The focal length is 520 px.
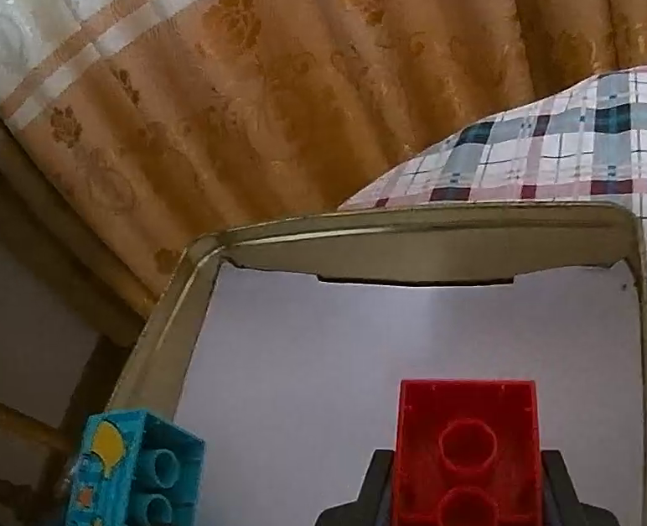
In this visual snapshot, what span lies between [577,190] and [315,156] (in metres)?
0.500

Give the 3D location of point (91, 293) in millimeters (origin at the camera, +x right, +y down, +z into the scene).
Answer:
(-595, 56, 1215)

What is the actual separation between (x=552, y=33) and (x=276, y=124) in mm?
350

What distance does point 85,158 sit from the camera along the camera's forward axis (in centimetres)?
81.8

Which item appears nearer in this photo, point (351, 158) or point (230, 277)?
point (230, 277)

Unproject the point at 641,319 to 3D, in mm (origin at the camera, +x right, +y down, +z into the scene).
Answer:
(95, 15, 133)

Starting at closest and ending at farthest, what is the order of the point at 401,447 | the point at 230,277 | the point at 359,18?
1. the point at 401,447
2. the point at 230,277
3. the point at 359,18

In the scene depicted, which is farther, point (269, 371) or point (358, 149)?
point (358, 149)

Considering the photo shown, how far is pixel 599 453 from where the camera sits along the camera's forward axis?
0.140 metres

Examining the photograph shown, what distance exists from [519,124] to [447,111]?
30.7 centimetres

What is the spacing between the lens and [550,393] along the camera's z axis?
0.163m

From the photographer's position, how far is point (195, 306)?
245 mm

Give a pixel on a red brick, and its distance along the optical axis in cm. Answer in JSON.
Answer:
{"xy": [466, 518], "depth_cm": 9.1}

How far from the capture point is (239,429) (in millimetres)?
210

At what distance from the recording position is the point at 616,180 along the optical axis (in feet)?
0.700

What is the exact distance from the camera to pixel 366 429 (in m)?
0.188

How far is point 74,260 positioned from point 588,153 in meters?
1.182

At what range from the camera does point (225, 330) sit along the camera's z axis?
0.792 feet
